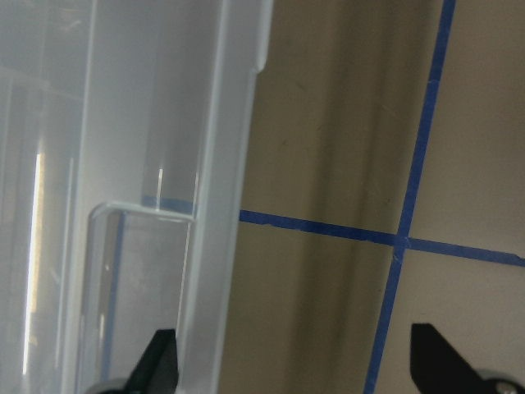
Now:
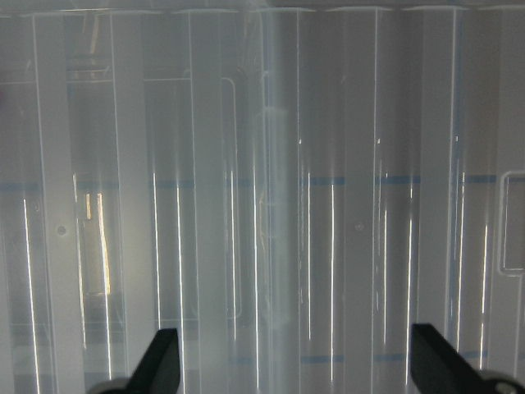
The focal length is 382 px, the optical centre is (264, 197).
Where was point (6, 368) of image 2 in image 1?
out of view
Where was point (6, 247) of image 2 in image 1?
out of view
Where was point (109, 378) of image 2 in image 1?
out of view
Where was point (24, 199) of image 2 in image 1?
out of view
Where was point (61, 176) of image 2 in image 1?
out of view
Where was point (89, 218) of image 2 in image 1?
out of view
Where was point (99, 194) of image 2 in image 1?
out of view
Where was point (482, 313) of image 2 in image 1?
out of view
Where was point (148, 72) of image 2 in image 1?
out of view
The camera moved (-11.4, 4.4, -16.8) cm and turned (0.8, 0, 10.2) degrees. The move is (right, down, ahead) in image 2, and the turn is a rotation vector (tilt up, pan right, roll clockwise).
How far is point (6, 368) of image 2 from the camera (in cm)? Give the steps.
In image 1: out of view, so can't triangulate
Depth ≈ 49.2 cm
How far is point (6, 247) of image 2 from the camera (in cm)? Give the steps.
In image 1: out of view, so can't triangulate
Depth ≈ 47.5 cm
